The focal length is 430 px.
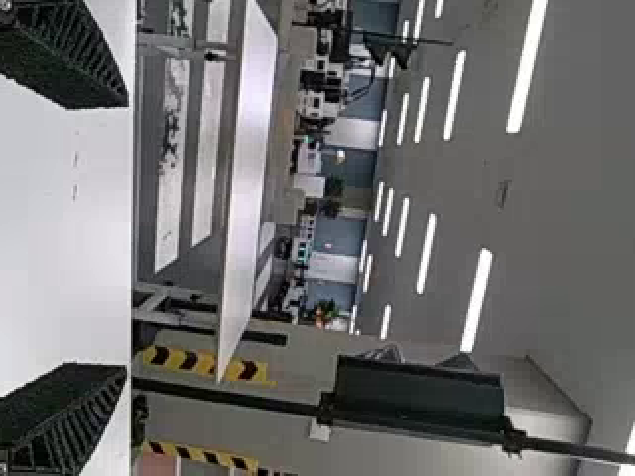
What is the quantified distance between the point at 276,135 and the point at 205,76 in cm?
376.3

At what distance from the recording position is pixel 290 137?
26.497ft

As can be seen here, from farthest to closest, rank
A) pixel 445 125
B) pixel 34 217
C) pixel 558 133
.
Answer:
pixel 445 125 > pixel 558 133 > pixel 34 217

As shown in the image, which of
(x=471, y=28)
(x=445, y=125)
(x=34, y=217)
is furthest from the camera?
(x=445, y=125)

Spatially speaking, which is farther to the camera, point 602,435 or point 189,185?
point 189,185

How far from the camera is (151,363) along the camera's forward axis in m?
2.61

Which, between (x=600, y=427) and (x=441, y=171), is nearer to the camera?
(x=600, y=427)

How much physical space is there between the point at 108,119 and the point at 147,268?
7.217 ft

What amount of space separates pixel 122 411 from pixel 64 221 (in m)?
0.36

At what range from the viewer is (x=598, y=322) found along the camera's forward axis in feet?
8.69

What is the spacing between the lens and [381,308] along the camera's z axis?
10179 millimetres

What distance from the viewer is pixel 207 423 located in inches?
105.52

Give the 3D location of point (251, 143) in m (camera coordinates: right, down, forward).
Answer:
(-0.227, -0.318, 1.440)

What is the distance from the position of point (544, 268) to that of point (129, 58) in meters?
3.44

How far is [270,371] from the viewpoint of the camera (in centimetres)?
266.1

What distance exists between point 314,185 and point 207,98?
7.91 m

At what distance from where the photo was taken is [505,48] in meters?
4.79

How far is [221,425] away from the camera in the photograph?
268.0 centimetres

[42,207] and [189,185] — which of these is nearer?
[42,207]

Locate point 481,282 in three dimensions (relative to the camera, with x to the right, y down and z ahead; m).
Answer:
(1.650, 0.454, 4.477)

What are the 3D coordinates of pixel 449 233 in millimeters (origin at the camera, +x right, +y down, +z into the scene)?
(1752, -67, 5886)

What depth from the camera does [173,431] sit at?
270.6 cm

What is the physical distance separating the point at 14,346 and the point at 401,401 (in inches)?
67.83
